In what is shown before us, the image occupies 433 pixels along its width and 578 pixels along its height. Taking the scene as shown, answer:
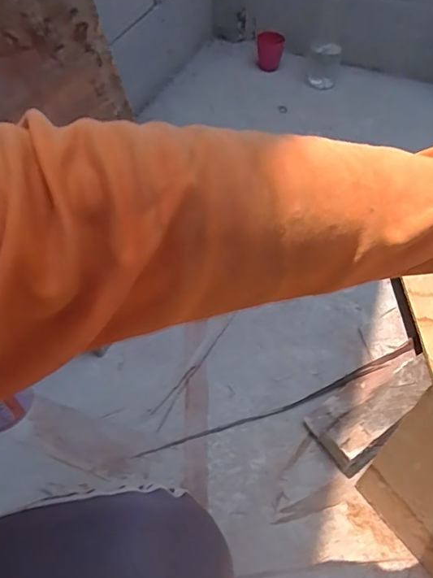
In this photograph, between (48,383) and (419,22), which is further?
(419,22)

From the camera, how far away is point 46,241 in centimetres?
19.5

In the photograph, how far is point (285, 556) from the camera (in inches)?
24.98

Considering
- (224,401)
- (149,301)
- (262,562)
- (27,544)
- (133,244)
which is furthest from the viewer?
(224,401)

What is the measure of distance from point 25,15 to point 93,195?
503 millimetres

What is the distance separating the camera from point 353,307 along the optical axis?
2.869 feet

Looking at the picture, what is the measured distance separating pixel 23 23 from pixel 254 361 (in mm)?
564

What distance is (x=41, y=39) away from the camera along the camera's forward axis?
614 mm

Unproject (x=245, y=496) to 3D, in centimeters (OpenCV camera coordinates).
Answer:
(4.4, 29.2, 67.9)

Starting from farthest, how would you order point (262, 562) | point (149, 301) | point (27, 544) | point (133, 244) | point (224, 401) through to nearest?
point (224, 401) > point (262, 562) > point (27, 544) > point (149, 301) > point (133, 244)

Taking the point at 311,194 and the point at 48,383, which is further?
the point at 48,383

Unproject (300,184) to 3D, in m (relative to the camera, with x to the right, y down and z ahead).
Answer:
(0.039, -0.046, 0.214)

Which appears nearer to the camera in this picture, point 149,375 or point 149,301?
point 149,301

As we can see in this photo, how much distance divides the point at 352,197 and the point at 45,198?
0.429 ft

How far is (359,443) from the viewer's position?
66.6 centimetres

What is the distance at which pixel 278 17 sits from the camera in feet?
4.373

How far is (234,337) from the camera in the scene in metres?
0.843

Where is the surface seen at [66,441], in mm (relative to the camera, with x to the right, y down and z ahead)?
(-217, 226, 741)

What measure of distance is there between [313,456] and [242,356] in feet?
0.664

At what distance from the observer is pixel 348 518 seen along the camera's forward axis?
660 mm

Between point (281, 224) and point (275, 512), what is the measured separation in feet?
1.860

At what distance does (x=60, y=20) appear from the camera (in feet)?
2.067

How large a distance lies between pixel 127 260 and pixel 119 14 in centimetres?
96.3
